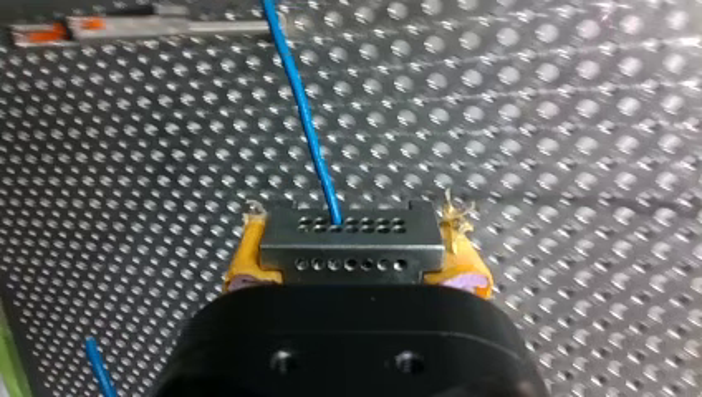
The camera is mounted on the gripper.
What's the distance from my viewpoint to the spot at pixel (572,285)? approx. 0.307 metres
What's the distance from my viewpoint to the spot at pixel (431,91)? approx. 0.296 metres
What's the distance from my viewpoint to the grey connector located at (348,263)? approx. 0.121 metres
What's the distance from my viewpoint to the spot at pixel (121,103)? approx. 0.381 metres
What's the distance from my viewpoint to the spot at pixel (550,90)? approx. 0.274 metres
